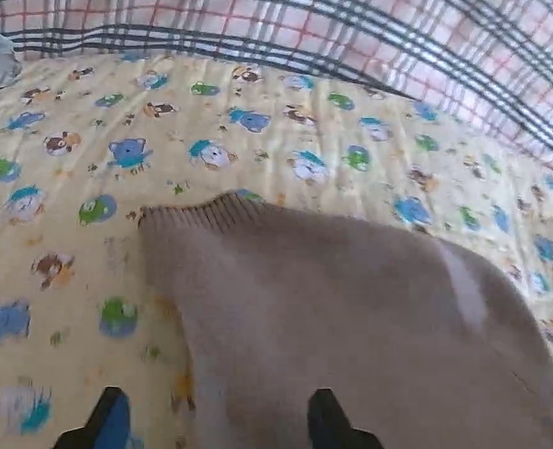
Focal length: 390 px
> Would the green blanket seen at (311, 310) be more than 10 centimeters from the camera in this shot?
green blanket not found
> Which sits closer to the camera, the spot at (407, 147) or the beige knitted garment seen at (322, 300), in this frame?
beige knitted garment seen at (322, 300)
> Between the spot at (211, 157) and the spot at (325, 132), what's the distance? Measure in centimeters. Digits only.
11.7
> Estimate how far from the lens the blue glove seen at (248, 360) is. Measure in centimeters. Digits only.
not in the image
> The spot at (324, 115) is how far from the camera? Measure in centimeters. Digits only.
37.4
